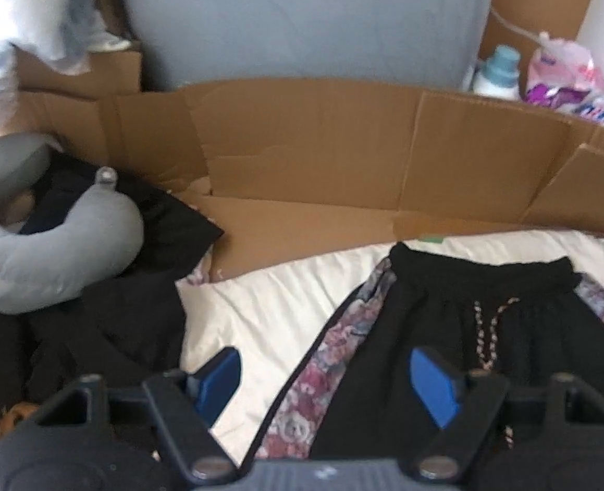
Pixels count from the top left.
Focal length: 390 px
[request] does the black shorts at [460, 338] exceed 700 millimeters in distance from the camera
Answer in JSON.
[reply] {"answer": false}
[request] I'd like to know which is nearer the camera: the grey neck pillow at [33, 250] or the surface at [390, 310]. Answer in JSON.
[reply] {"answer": "grey neck pillow at [33, 250]"}
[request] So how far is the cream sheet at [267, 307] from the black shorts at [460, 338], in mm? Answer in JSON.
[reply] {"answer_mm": 244}
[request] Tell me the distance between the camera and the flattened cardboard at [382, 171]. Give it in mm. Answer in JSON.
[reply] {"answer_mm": 534}
